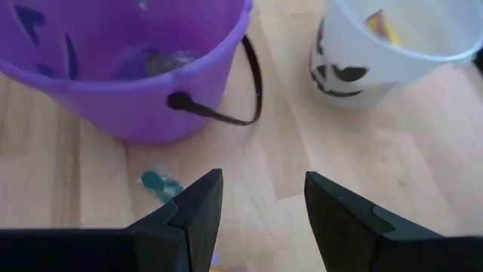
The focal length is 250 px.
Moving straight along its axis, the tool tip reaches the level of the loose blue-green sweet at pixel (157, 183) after 11.5 centimeters.
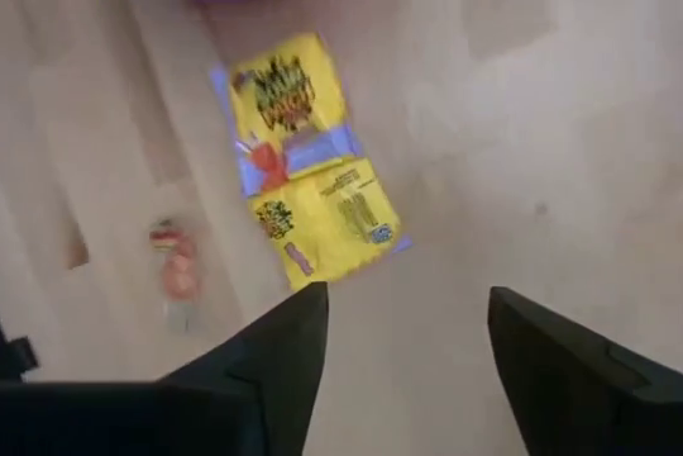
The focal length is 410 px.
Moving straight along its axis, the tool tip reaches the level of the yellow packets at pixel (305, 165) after 14.8 centimeters.
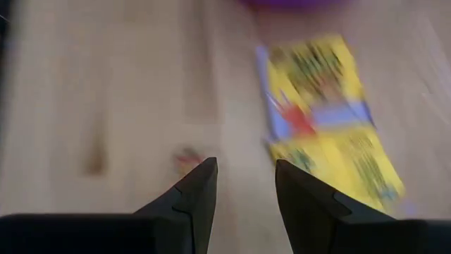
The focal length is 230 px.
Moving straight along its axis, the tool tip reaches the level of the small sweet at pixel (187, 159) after 5.6 centimeters.
